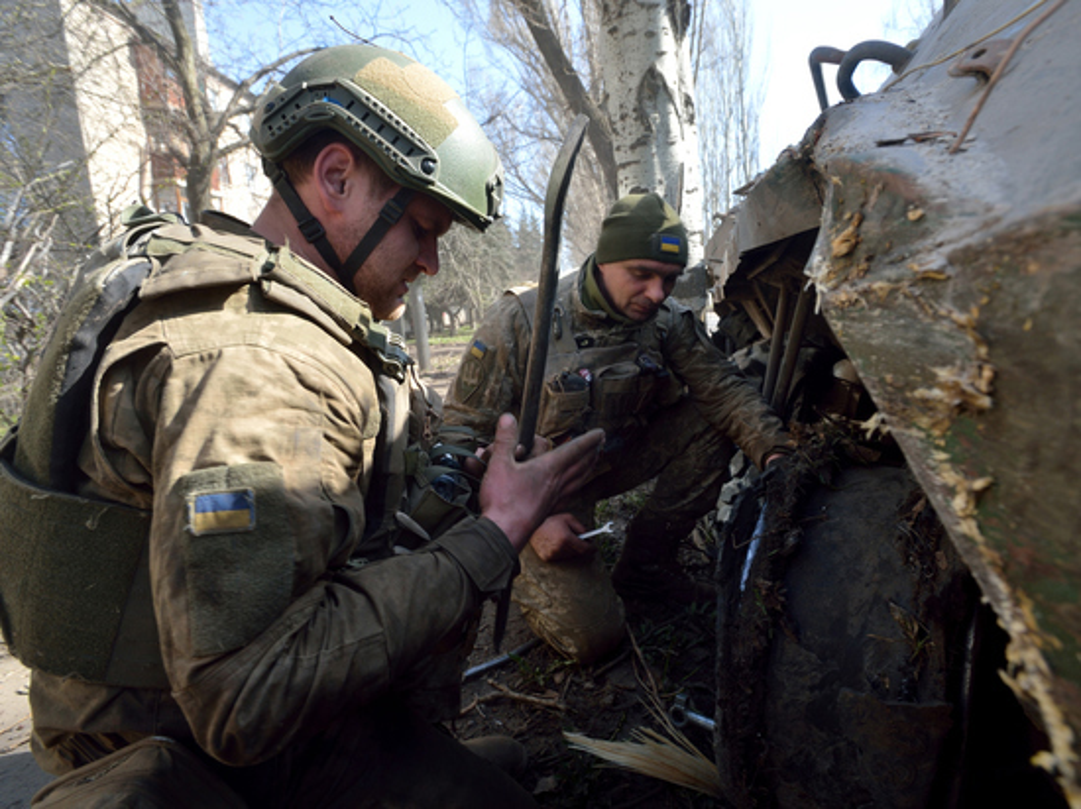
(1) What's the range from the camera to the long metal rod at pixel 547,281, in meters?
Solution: 0.873 m.
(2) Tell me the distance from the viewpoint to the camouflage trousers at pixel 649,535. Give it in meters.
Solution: 1.529 m.
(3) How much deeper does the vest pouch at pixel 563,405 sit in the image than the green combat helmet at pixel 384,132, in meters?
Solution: 0.598 m.
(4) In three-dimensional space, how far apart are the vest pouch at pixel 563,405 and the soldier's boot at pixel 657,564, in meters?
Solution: 0.404 m.
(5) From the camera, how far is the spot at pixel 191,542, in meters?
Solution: 0.590 m.
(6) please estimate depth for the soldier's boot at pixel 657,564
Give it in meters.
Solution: 1.535 m.
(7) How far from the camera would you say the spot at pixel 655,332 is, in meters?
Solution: 1.487 m.
